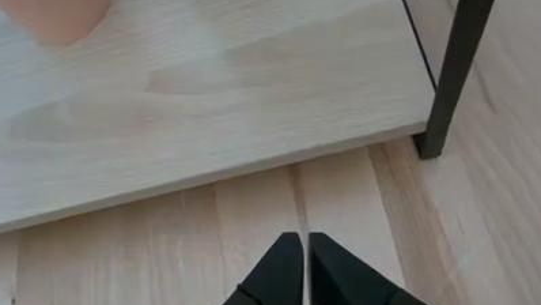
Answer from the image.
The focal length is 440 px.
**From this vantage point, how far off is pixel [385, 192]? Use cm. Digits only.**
24.2

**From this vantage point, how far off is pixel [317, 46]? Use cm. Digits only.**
23.7

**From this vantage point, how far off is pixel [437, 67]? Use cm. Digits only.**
26.4

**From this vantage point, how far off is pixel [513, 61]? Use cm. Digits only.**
25.5

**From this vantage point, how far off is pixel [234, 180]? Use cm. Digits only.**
26.6

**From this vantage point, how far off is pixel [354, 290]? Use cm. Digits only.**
7.3

